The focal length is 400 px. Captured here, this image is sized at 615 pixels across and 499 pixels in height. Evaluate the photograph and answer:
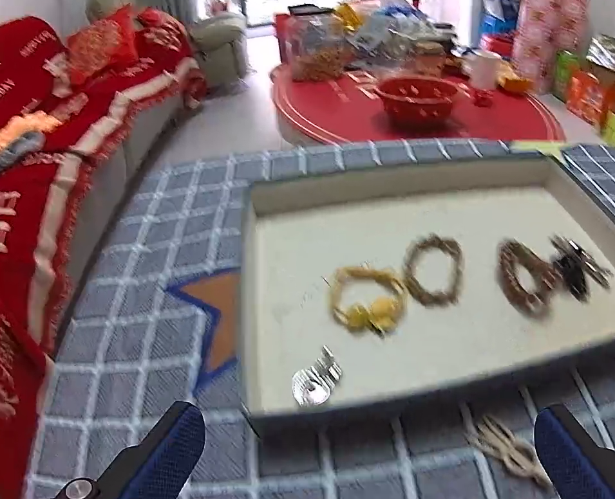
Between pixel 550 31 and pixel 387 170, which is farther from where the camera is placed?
pixel 550 31

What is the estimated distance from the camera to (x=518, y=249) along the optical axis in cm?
26.0

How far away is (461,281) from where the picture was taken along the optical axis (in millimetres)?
262

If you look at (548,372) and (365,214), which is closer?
(548,372)

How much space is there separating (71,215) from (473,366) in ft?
3.31

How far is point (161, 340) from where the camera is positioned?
26.1cm

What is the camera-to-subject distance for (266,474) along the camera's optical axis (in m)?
0.18

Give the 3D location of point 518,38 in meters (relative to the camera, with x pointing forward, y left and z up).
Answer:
(2.049, -1.286, 1.418)

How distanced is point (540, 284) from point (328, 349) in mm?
147

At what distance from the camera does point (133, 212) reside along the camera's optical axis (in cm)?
39.4

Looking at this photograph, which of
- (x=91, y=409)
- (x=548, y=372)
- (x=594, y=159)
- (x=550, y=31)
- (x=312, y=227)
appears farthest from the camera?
(x=550, y=31)

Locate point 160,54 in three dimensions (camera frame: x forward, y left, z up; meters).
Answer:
(1.738, 0.767, 0.981)

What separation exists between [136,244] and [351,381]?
243mm

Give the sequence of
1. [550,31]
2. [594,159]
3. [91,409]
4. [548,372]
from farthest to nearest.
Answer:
[550,31] → [594,159] → [91,409] → [548,372]

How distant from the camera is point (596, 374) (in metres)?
0.19

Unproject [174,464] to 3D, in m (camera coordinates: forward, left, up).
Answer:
(0.086, 0.036, -0.053)

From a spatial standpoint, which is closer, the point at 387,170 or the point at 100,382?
the point at 100,382

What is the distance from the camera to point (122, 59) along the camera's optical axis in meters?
1.67

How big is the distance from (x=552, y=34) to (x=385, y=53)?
5.565 ft

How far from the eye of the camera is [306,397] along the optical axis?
212 mm

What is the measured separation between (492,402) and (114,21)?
7.307 ft

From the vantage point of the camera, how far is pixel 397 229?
0.31 metres

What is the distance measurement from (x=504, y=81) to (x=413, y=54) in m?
0.27
